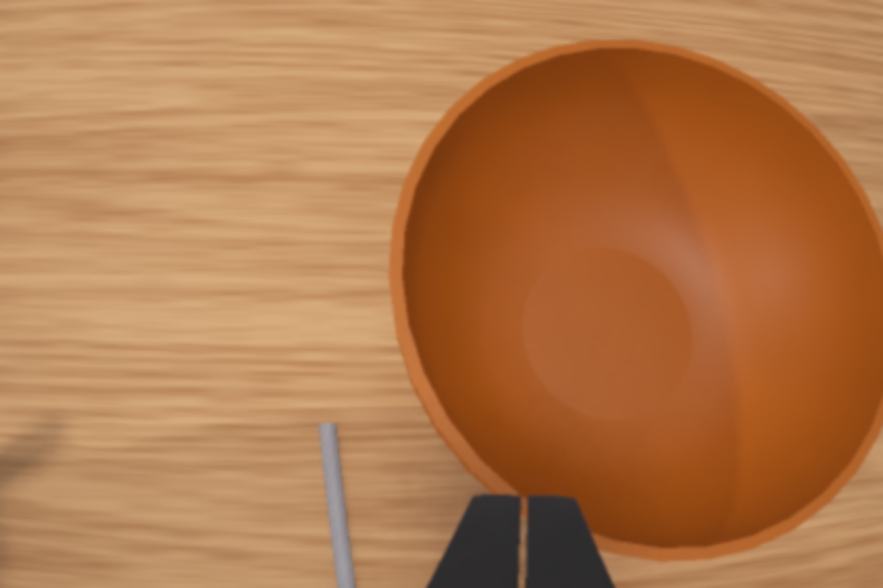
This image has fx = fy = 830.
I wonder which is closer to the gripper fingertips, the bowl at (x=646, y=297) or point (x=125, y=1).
the bowl at (x=646, y=297)

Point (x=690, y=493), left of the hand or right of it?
right

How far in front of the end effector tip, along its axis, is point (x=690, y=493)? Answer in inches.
3.6 in

